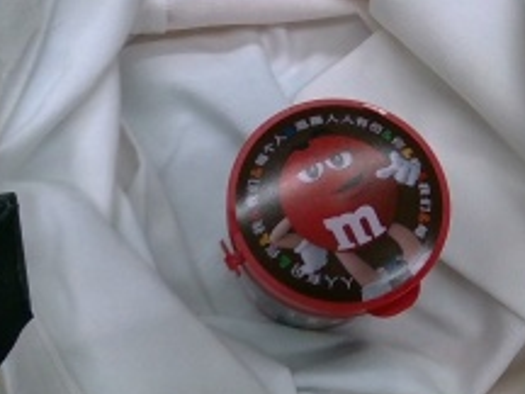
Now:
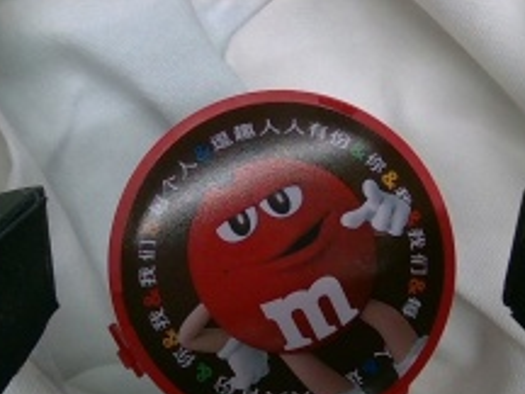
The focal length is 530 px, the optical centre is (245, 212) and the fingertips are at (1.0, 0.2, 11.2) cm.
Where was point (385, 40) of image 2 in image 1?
[411, 100]
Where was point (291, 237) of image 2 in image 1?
[344, 181]
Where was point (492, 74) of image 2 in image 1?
[488, 119]
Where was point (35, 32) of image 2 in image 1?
[159, 81]
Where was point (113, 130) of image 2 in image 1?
[207, 152]
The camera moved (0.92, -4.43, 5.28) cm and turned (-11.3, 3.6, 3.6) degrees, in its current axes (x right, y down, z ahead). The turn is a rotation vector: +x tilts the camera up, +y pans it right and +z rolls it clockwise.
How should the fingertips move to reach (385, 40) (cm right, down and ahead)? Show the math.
Match in image 1: (411, 100)
Lens distortion: small
With the camera's turn undone = (411, 100) rotated by (11.3, -3.6, -3.6) degrees = (374, -22)
Shift in y = -22 − 40 = -62 px
Pixels from centre = -22 − 212 = -234 px
Depth = (focal length × move down − pixels from centre × move ahead) / shift = (530 × (-4.43) − (-234) × 5.28) / (-62) = (-2347.9 − (-1235.52)) / (-62) = -1112.38 / (-62) = 17.9 cm
Right of the camera = (x − centre x) × depth / focal length = (385 − 245) × 17.9 / 530 = 4.7 cm
Down from the camera = (y − centre y) × depth / focal length = (40 − 212) × 17.9 / 530 = -5.8 cm
Offset = (right, down, depth) − fingertips = (4.7, -5.8, 17.9) − (1.0, 0.2, 11.2) = (3.7, -6.0, 6.7) cm
Would the fingertips close on that exact spot? no
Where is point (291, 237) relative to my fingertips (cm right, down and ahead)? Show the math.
Match in image 1: (344, 181)
Lens distortion: small
With the camera's turn undone = (344, 181) rotated by (11.3, -3.6, -3.6) degrees = (307, 69)
Shift in y = 69 − 237 = -168 px
Pixels from centre = 69 − 212 = -143 px
Depth = (focal length × move down − pixels from centre × move ahead) / shift = (530 × (-4.43) − (-143) × 5.28) / (-168) = (-2347.9 − (-755.04)) / (-168) = -1592.86 / (-168) = 9.5 cm
Right of the camera = (x − centre x) × depth / focal length = (291 − 245) × 9.5 / 530 = 0.8 cm
Down from the camera = (y − centre y) × depth / focal length = (237 − 212) × 9.5 / 530 = 0.4 cm
Offset = (right, down, depth) − fingertips = (0.8, 0.4, 9.5) − (1.0, 0.2, 11.2) = (-0.2, 0.2, -1.7) cm
Would the fingertips close on that exact spot? yes
